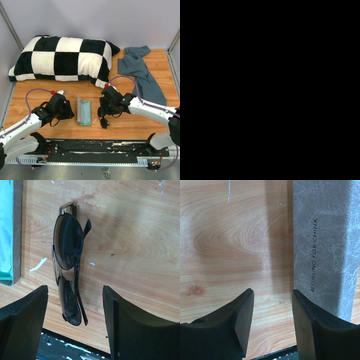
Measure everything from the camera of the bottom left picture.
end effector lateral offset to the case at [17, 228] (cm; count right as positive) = -7
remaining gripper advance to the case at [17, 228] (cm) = 7
